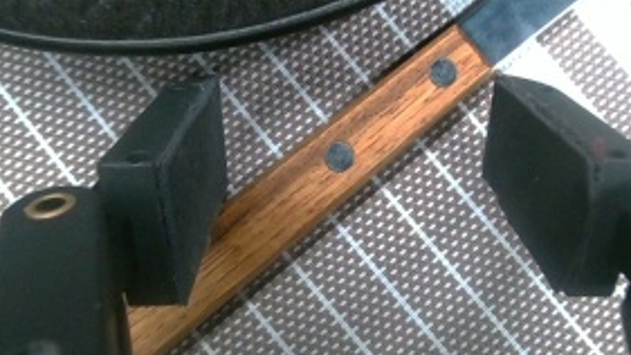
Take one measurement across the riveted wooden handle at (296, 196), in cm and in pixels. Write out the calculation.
Actual size ≈ 1.8 cm
Edges: (273, 170), (318, 222)
Size in the image = √((318 − 273)² + (222 − 170)²) = 69 px
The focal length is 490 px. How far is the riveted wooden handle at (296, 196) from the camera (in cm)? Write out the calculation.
Distance from the camera = focal length × actual size / size in the image = 490 × 1.8 / 69 = 12.8 cm
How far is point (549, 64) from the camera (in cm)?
13.0
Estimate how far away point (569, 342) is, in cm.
13.1
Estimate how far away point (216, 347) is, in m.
0.128
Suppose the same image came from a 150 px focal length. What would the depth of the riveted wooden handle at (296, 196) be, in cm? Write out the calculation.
Distance from the camera = focal length × actual size / size in the image = 150 × 1.8 / 69 = 3.9 cm
